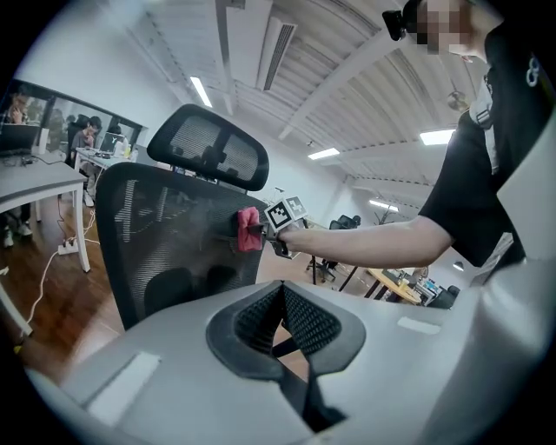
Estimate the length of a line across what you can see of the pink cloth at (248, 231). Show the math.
True size ≈ 13.0 cm
Opposite edges: (246, 208), (250, 251)
Apparent size = √((250 - 246)² + (251 - 208)²) = 43 px
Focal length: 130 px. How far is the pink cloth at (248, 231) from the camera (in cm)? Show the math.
Depth = focal length · true size / apparent size = 130 · 13.0 / 43 = 39.3 cm
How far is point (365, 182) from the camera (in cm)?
369.8
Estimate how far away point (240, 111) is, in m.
3.065
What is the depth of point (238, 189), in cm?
38.6
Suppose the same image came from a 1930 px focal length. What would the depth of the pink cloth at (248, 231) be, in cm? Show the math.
Depth = focal length · true size / apparent size = 1930 · 13.0 / 43 = 583.5 cm
